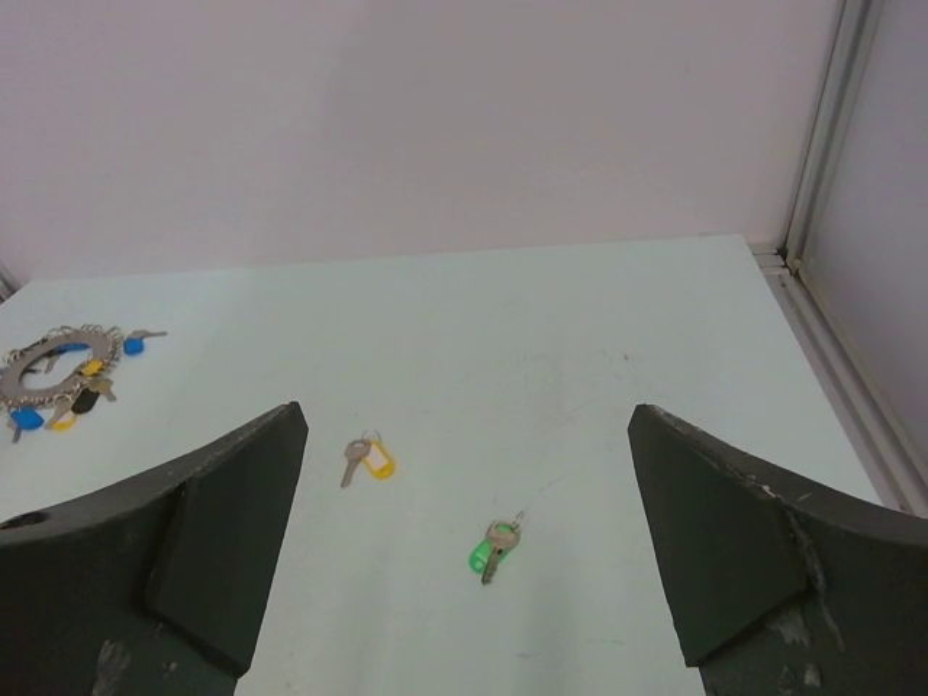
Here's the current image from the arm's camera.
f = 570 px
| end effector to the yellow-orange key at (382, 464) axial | 16.6cm. |
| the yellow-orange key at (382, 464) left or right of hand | Left. |
